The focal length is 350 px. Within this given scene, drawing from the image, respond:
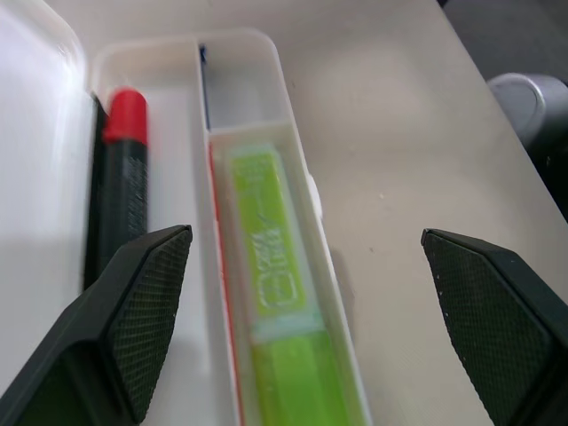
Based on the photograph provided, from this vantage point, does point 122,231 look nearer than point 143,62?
Yes

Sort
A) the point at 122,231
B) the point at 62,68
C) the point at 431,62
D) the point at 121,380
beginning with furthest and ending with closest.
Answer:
the point at 431,62 → the point at 62,68 → the point at 122,231 → the point at 121,380

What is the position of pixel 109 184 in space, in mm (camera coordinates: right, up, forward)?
(-64, 11, 128)

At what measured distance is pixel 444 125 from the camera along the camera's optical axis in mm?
167

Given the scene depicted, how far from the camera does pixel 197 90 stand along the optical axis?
0.535 feet

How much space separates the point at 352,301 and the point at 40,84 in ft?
0.480

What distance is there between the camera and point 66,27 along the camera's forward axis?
0.156 meters

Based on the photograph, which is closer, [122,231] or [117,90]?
[122,231]

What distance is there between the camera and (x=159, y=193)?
143 mm

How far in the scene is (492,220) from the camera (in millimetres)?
147

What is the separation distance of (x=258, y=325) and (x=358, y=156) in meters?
0.087

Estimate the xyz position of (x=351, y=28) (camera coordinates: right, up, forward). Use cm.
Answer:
(3.8, 10.3, 19.3)

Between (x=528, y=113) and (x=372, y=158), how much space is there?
0.235 m

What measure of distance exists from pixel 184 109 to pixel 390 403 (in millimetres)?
144

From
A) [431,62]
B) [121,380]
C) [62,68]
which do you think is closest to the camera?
[121,380]

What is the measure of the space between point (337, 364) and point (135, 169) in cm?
10.1

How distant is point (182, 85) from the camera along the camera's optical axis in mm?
165

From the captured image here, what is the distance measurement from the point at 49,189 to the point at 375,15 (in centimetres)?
18.7

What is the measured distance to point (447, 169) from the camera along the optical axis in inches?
6.19

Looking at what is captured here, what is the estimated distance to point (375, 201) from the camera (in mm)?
149

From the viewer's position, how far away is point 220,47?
0.172 m

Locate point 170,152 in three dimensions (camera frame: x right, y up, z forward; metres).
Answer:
(-0.049, 0.027, 0.152)

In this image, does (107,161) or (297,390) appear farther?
(107,161)
